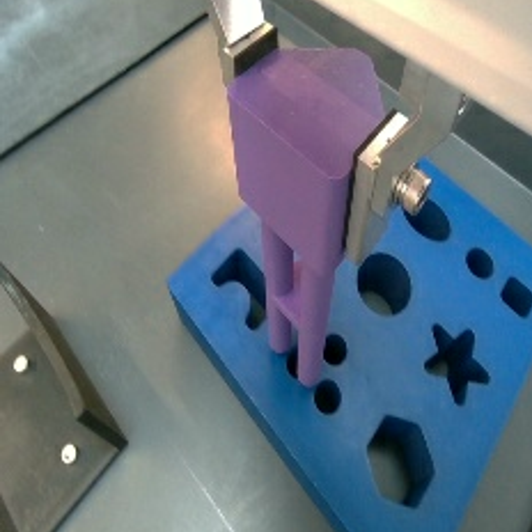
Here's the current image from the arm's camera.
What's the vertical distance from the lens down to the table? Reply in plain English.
The camera is 297mm above the table.
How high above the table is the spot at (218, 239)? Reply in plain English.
Relative to the table, the height of the spot at (218, 239) is 52mm.
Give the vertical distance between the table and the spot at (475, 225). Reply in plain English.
The spot at (475, 225) is 51mm above the table.
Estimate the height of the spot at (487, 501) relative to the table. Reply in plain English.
The spot at (487, 501) is 0mm above the table.
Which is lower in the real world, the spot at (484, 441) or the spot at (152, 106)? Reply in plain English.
The one that's lower is the spot at (152, 106).
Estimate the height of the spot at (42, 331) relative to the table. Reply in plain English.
Measured up from the table, the spot at (42, 331) is at 56mm.
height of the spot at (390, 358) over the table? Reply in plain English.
Relative to the table, the height of the spot at (390, 358) is 51mm.
